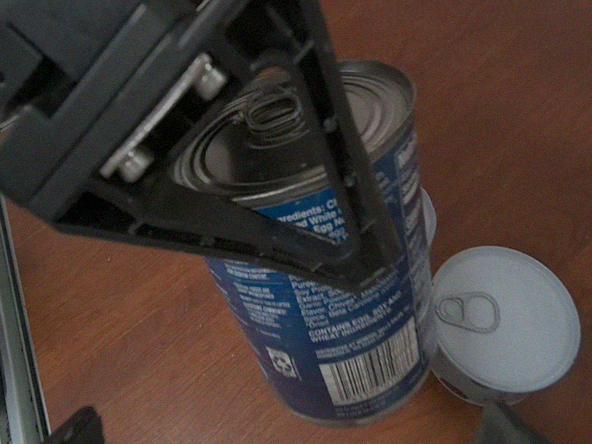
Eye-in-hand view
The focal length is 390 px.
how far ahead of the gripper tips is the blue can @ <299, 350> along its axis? About 35 millimeters along the axis.
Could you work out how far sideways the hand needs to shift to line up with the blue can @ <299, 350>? Should be 5 millimeters to the right.
